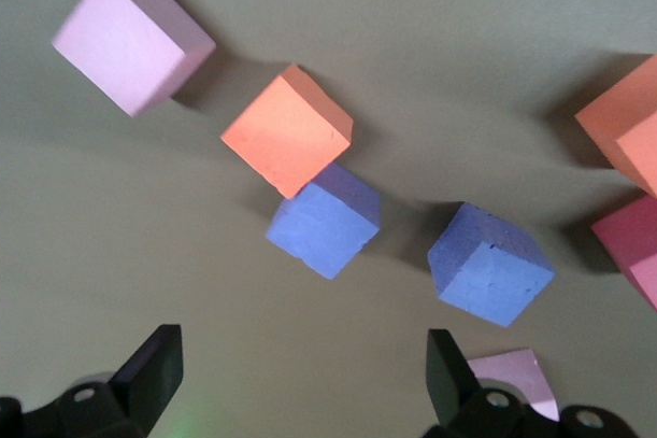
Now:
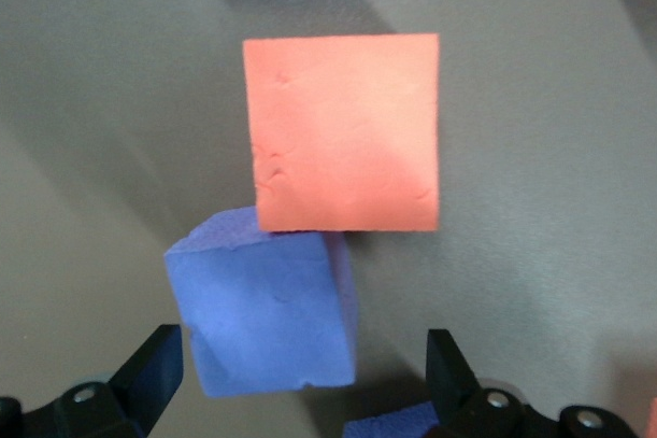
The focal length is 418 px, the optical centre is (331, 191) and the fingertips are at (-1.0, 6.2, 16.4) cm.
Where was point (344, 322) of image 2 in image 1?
[361, 212]
